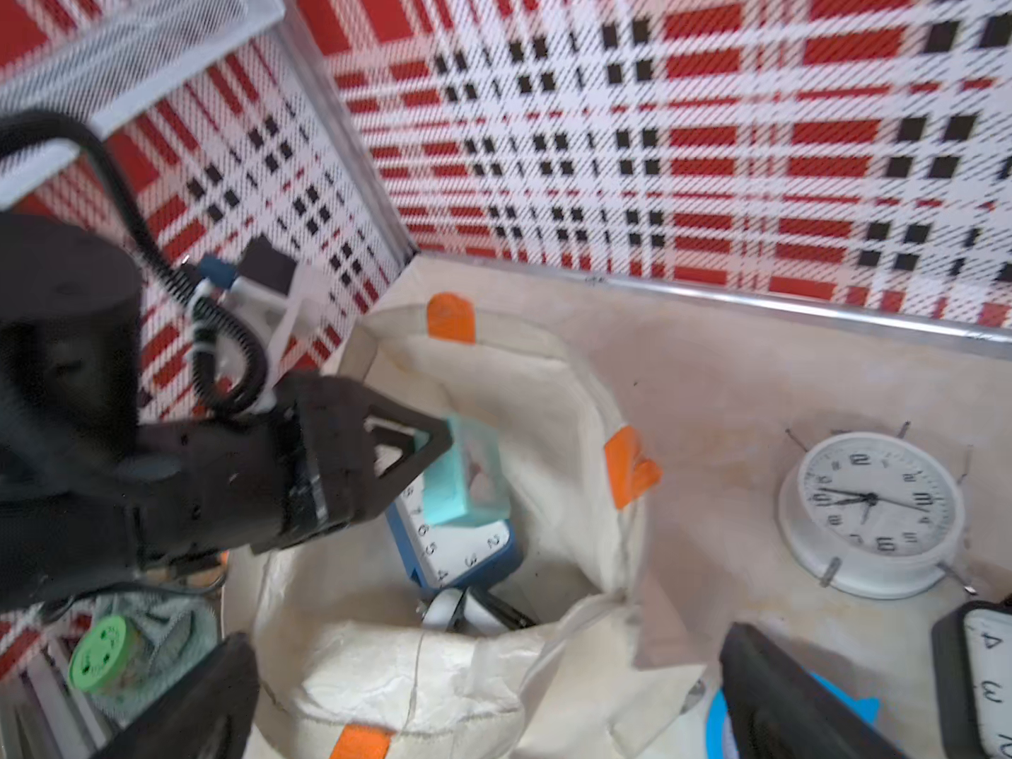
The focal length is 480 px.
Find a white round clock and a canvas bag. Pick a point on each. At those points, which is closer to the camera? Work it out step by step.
White round clock: at (868, 501), depth ≈ 36.4 cm
Canvas bag: at (392, 708), depth ≈ 28.9 cm
Comparison: 28.9 < 36.4
Closer to the camera: canvas bag
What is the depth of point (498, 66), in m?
0.555
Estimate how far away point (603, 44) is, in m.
0.480
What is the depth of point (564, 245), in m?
0.718
